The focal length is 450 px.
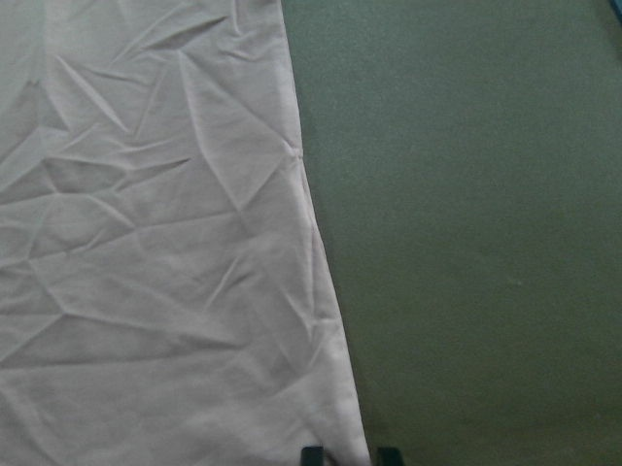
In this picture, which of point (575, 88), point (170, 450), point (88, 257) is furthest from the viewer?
point (575, 88)

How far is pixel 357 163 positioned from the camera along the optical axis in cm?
19.0

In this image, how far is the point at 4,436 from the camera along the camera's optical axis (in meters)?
0.158

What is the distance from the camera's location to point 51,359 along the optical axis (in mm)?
166

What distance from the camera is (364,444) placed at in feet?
0.510

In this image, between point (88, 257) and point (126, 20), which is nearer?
point (88, 257)

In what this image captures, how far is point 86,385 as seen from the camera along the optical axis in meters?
0.163

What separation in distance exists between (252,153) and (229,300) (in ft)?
0.203

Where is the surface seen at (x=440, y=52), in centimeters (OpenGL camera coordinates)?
(5.9, 8.2, -20.6)

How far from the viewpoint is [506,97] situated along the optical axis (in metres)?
0.199

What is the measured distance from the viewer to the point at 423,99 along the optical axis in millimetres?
199

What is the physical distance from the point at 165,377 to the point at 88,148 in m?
0.102

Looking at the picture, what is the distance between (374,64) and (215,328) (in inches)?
5.31

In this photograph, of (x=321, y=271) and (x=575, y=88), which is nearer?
(x=321, y=271)

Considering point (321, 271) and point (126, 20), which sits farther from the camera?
point (126, 20)

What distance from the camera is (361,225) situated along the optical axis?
0.181 meters

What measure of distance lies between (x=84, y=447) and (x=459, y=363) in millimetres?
137

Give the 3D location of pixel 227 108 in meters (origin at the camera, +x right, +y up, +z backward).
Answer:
(-0.037, 0.054, -0.197)

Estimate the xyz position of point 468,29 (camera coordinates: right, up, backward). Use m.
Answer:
(0.073, 0.095, -0.210)

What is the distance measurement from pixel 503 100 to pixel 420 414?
0.450ft

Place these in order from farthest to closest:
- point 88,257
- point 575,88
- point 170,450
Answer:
point 575,88 → point 88,257 → point 170,450

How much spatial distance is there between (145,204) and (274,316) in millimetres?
71

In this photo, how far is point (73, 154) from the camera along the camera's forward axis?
189mm
